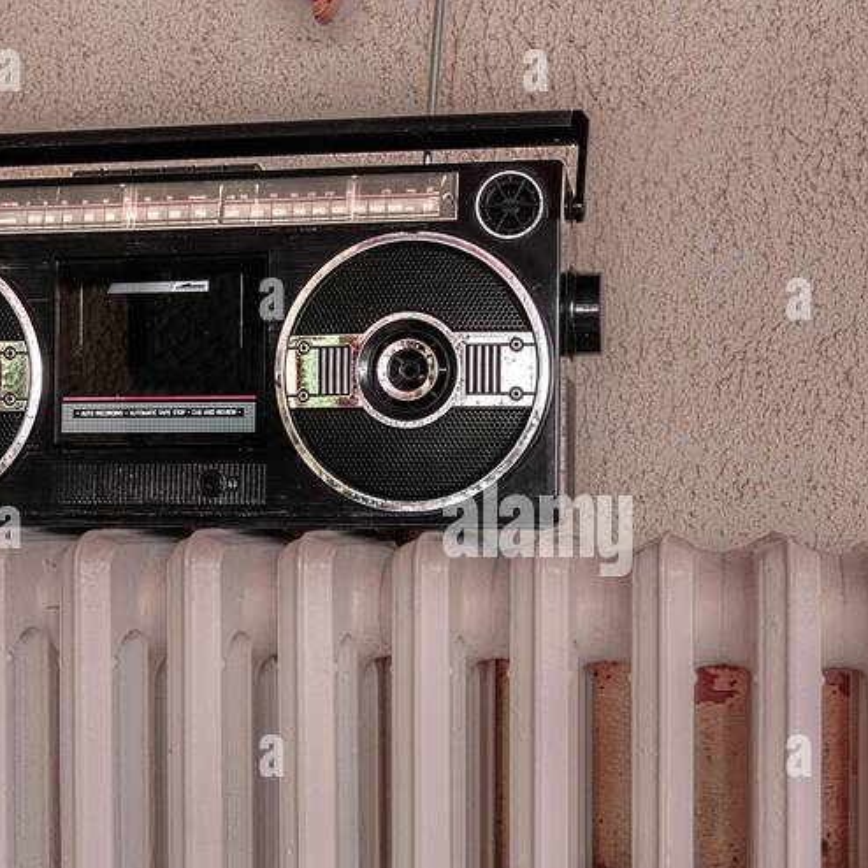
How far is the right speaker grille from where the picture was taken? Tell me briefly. Its depth is about 68.5 centimeters.
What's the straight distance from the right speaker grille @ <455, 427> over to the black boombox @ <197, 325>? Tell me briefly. ~15.1 centimeters
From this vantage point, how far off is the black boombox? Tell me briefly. Roughly 70.5 centimeters.
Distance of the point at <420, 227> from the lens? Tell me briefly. Looks like 68.4 centimeters.
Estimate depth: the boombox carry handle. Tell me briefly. I'd estimate 72.4 centimeters.
